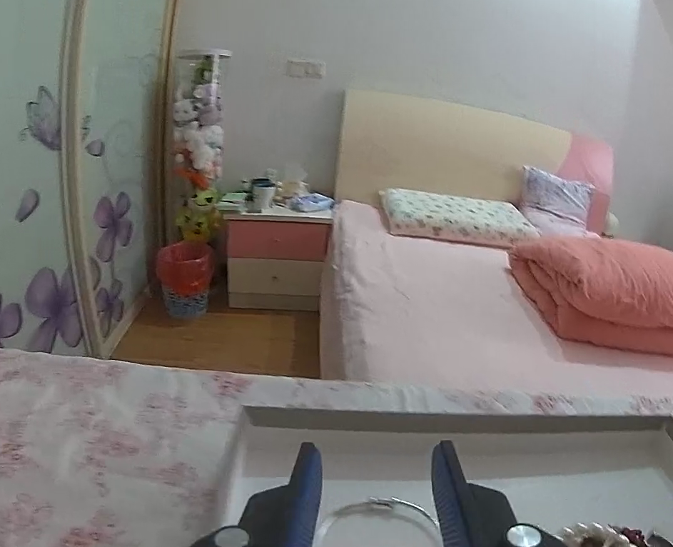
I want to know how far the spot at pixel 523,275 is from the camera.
The spot at pixel 523,275 sits about 140.2 cm away.
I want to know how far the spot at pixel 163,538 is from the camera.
The spot at pixel 163,538 sits about 18.6 cm away.
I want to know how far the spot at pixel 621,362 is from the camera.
The spot at pixel 621,362 sits about 99.4 cm away.
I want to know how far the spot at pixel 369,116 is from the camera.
The spot at pixel 369,116 sits about 197.8 cm away.
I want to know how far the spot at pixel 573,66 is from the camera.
The spot at pixel 573,66 sits about 191.4 cm away.
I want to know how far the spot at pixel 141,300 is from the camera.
The spot at pixel 141,300 sits about 191.3 cm away.
